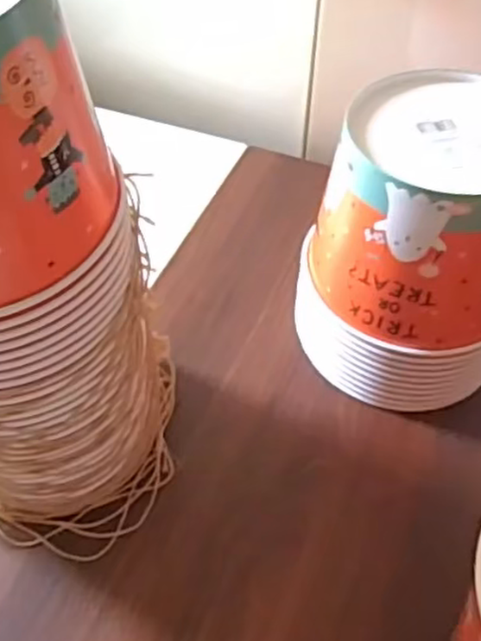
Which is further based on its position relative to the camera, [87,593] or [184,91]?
[184,91]

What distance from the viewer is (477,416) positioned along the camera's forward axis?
556 millimetres

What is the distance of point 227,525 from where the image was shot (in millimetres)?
499

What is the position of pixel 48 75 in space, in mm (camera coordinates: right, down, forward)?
(-85, -108, 286)

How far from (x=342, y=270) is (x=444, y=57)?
0.979ft

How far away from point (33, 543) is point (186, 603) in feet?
0.383

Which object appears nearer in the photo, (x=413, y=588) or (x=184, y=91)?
(x=413, y=588)

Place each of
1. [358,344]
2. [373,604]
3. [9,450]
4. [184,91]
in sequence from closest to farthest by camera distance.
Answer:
[9,450]
[373,604]
[358,344]
[184,91]

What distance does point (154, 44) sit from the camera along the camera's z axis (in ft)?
3.013

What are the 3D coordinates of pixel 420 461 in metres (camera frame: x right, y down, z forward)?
(0.131, 0.104, 0.535)

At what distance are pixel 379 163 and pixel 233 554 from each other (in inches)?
11.12

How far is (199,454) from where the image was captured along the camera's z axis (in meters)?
0.529

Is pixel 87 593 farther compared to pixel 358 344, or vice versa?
pixel 358 344

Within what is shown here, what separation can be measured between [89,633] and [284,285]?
336 mm

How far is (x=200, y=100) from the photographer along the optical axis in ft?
3.104

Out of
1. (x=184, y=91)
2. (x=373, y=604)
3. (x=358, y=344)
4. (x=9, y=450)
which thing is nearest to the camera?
(x=9, y=450)

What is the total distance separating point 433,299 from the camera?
1.535 ft

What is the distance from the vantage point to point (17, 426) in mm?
404

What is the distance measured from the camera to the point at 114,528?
494 mm

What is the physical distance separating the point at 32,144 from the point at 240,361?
32.9 cm

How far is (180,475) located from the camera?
0.518m

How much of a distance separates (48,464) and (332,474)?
8.26 inches

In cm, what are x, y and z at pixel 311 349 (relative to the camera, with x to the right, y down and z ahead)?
(5.7, 2.3, 59.2)
